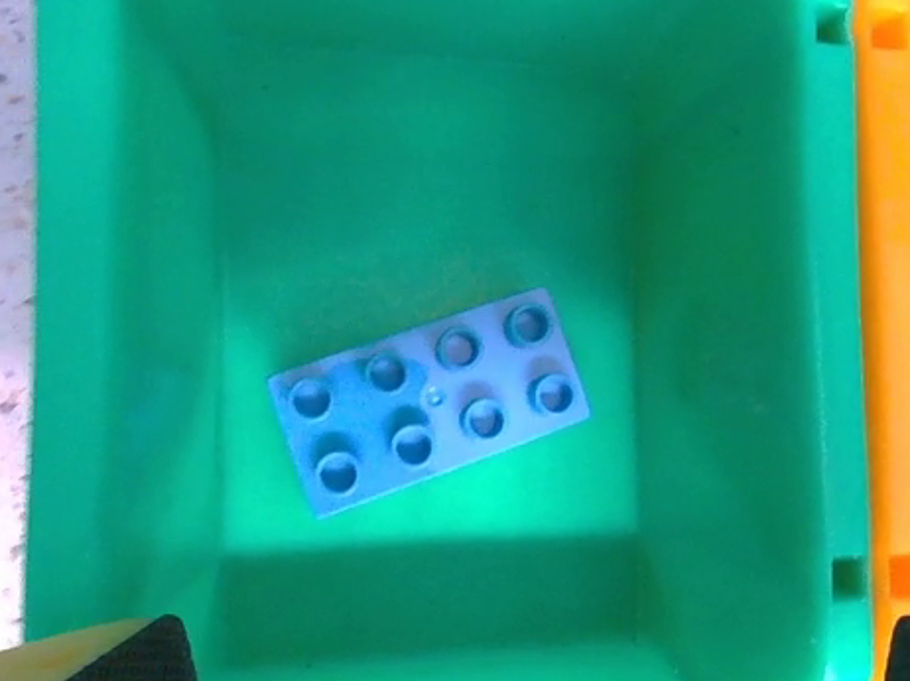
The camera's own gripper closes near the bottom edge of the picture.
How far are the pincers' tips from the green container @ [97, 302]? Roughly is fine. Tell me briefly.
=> About 7 centimeters.
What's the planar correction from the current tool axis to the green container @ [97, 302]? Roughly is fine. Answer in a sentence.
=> Move 6 centimeters left and 4 centimeters up.
